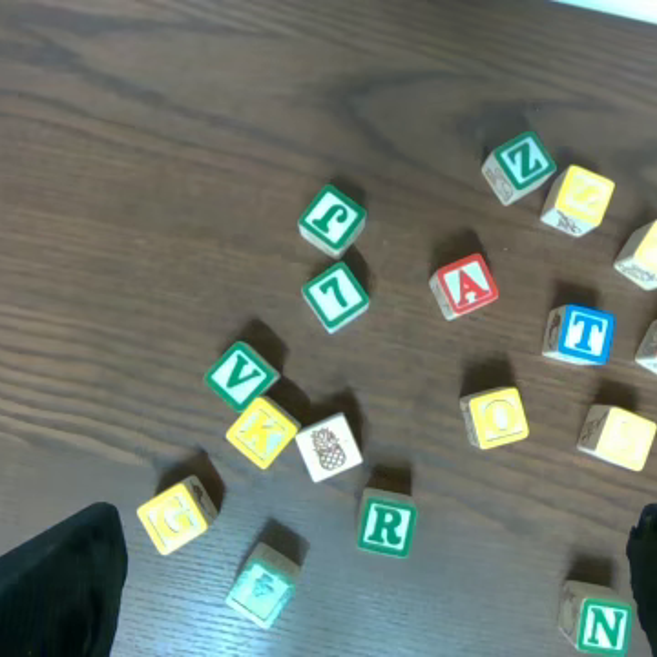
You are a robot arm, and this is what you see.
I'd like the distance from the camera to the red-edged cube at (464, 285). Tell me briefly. The red-edged cube at (464, 285) sits 35.1 centimeters from the camera.
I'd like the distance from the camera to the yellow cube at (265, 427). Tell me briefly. The yellow cube at (265, 427) sits 33.7 centimeters from the camera.
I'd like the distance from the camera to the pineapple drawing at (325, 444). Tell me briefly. The pineapple drawing at (325, 444) sits 33.7 centimeters from the camera.
